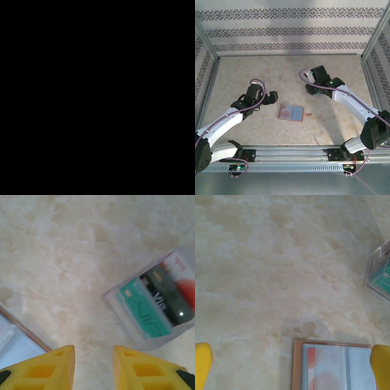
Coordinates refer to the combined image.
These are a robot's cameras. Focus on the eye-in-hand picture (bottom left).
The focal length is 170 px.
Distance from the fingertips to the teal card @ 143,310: 15.7 cm.
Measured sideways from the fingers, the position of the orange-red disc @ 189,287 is 12.8 cm right.
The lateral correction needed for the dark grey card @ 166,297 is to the right.
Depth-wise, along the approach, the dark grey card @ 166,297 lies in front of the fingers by 13.0 cm.
